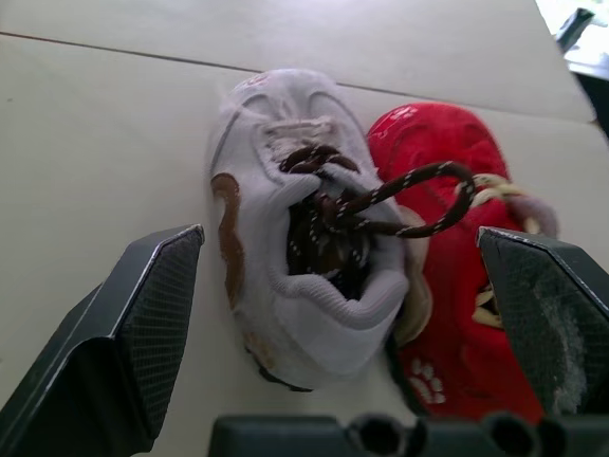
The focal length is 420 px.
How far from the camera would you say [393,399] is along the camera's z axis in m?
0.167

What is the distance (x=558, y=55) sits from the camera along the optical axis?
0.348 m

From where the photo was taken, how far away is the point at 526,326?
0.082m

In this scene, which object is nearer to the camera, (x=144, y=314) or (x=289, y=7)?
(x=144, y=314)

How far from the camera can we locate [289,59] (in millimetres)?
276

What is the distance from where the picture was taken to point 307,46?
288mm

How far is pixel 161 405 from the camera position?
7.3 centimetres

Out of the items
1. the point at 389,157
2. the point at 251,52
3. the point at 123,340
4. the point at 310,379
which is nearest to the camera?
the point at 123,340

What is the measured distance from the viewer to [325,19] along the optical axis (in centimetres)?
31.2

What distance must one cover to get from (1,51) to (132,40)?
0.071 meters

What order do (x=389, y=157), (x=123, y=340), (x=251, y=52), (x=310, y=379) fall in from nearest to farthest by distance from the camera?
(x=123, y=340) < (x=310, y=379) < (x=389, y=157) < (x=251, y=52)

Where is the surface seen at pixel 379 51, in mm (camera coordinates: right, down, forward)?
(54, -129, 301)

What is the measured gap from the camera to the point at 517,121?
28.3 centimetres

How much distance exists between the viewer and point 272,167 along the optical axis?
0.466 feet

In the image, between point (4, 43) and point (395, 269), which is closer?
point (395, 269)

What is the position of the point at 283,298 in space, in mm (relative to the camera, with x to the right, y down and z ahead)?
(-6, 21, 124)

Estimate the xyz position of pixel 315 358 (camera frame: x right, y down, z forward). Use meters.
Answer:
(0.003, 0.039, 0.124)

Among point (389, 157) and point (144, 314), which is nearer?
point (144, 314)

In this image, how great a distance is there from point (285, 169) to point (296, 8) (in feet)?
0.747

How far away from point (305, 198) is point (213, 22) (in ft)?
0.681

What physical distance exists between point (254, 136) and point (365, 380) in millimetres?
106

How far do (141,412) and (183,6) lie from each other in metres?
0.296

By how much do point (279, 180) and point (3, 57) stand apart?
20.2 centimetres
